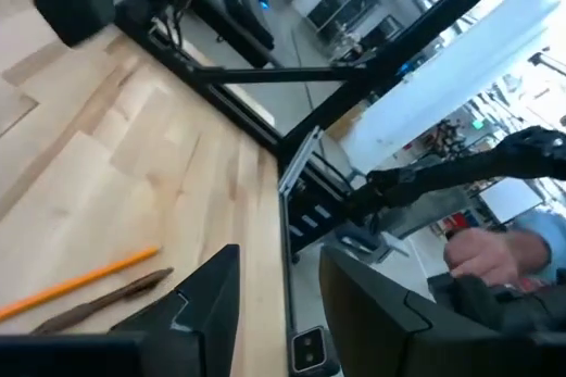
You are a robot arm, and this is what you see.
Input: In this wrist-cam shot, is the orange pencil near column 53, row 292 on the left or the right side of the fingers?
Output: Looks like left.
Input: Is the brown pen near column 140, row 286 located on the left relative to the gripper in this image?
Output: yes
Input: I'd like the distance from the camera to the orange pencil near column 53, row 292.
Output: Around 264mm.
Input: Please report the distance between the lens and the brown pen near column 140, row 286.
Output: I'd estimate 318mm.
